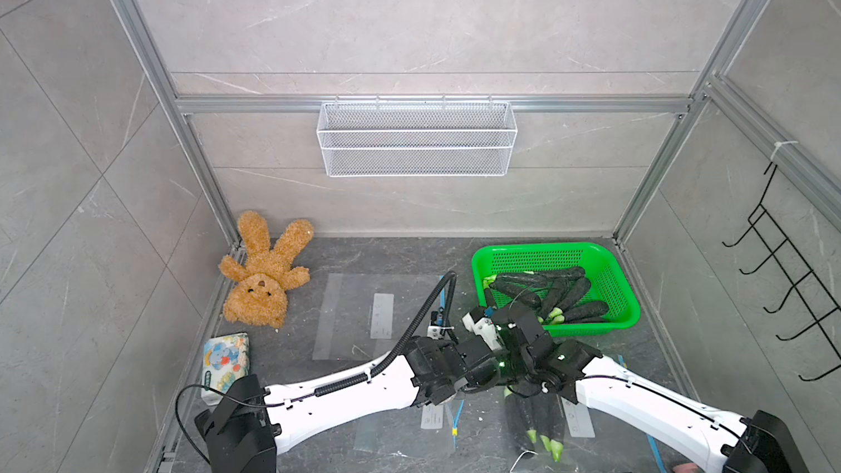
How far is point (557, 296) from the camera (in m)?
1.051
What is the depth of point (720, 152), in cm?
89.1
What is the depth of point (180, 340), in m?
0.980
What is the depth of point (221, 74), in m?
0.899
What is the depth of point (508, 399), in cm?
88.4
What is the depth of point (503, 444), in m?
0.844
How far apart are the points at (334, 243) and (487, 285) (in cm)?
47.1
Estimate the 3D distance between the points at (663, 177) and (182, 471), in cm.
133.5
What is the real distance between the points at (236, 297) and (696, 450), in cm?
92.2
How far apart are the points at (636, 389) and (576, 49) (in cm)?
71.3
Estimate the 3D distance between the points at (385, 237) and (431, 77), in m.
0.478
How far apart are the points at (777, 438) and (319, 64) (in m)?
0.965
